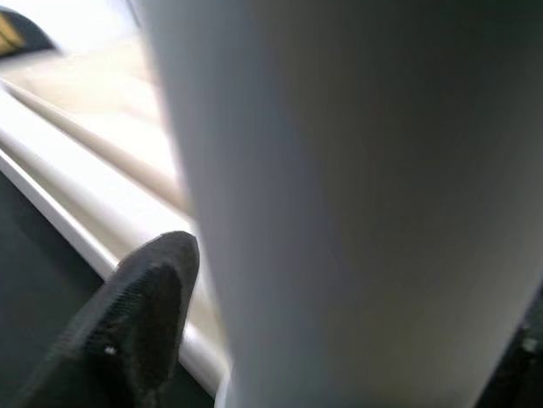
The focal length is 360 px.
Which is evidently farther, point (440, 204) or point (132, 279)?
point (132, 279)

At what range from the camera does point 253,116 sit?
5.0 cm

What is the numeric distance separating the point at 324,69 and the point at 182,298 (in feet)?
0.196

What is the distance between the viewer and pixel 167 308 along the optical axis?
7.3 centimetres

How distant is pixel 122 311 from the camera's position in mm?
62

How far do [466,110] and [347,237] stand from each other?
0.022 meters

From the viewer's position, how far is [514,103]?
1.59 inches

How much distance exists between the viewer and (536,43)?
0.120 ft

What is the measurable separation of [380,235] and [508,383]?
0.123ft

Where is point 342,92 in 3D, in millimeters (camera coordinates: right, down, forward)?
(8, -13, 42)

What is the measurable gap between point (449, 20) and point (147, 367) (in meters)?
0.070

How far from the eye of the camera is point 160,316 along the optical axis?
2.78 inches

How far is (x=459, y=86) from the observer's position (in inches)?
1.55

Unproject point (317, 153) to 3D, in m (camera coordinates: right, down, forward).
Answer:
(0.006, -0.007, 0.046)

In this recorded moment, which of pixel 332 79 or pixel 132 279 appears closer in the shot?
pixel 332 79

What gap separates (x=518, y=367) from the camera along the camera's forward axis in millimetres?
61

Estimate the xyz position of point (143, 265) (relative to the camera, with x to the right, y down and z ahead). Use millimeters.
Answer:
(-26, 13, 73)

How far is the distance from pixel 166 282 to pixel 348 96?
5.3 cm

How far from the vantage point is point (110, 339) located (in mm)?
58

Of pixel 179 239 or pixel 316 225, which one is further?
pixel 179 239

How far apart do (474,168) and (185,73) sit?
0.139 feet
